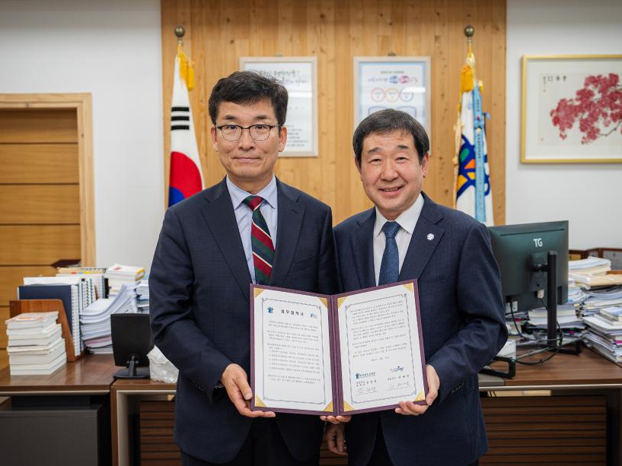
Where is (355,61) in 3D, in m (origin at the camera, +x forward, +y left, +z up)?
(3.85, -0.33, 1.25)

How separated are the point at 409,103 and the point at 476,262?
2783 millimetres

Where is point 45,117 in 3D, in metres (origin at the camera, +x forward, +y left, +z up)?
(4.08, 2.02, 0.88)

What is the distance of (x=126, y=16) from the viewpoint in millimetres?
3874

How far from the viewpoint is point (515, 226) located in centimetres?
222

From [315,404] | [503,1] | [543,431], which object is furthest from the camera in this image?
[503,1]

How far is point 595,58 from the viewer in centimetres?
384

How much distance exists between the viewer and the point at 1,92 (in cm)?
393

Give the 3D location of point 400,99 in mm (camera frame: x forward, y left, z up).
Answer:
(3862, -657, 979)

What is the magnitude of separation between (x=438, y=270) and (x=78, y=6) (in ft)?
12.1

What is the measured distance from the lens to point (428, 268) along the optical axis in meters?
1.32

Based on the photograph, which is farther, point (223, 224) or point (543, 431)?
point (543, 431)

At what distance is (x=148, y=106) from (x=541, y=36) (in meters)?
2.93

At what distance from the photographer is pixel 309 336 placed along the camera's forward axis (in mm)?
1267

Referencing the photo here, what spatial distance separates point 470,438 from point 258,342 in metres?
0.58

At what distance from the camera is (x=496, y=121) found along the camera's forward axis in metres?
3.89

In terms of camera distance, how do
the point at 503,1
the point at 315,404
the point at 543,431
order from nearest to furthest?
the point at 315,404, the point at 543,431, the point at 503,1

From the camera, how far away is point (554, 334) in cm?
229

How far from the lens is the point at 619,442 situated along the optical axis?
2045 millimetres

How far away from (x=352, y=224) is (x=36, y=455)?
1.50 metres

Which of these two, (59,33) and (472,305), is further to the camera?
(59,33)

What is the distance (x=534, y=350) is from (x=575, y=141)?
2159mm

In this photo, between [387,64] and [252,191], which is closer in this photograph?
[252,191]
